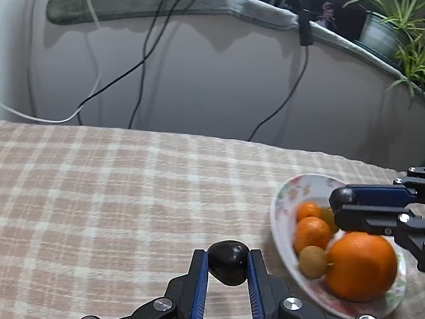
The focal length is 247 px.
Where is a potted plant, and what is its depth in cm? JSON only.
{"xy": [392, 35], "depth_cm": 40.7}
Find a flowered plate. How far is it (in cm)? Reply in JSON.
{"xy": [283, 200], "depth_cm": 24.1}
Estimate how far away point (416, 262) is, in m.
0.275
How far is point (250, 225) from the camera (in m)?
0.245
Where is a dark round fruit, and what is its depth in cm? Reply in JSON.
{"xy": [229, 262], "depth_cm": 11.7}
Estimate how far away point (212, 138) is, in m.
0.337
